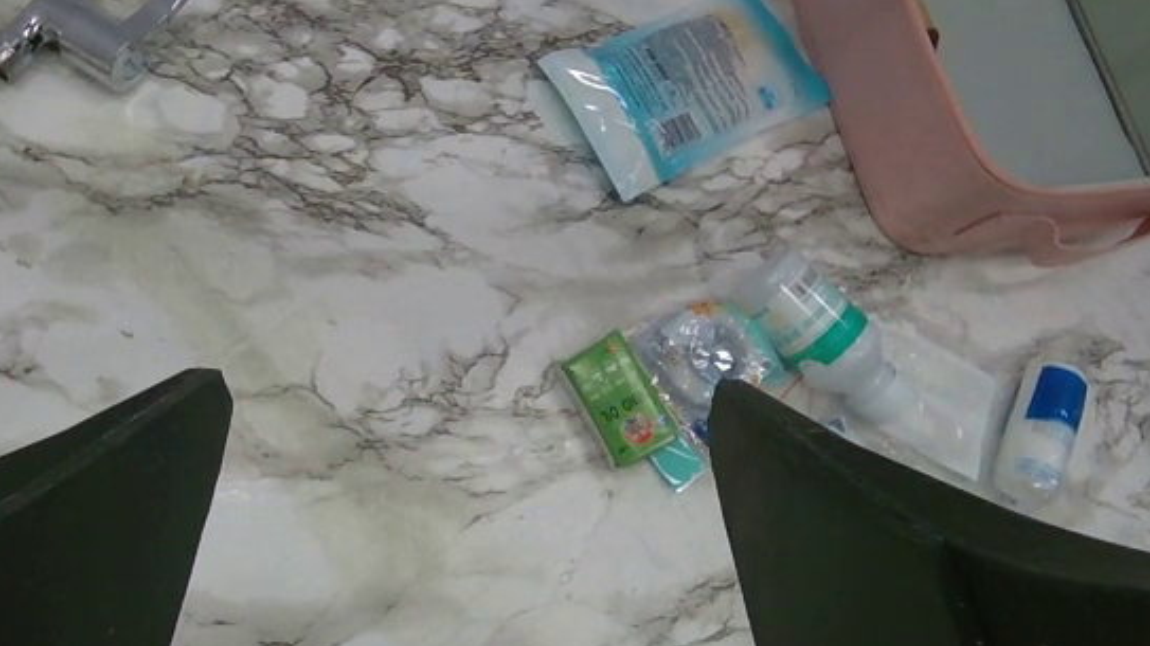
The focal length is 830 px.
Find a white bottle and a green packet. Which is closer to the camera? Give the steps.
White bottle: at (1043, 424), depth ≈ 45.5 cm
Green packet: at (627, 414), depth ≈ 39.5 cm
Comparison: 39.5 < 45.5
Answer: green packet
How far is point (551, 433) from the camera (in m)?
0.404
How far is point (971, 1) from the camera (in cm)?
58.9
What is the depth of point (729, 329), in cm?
42.2
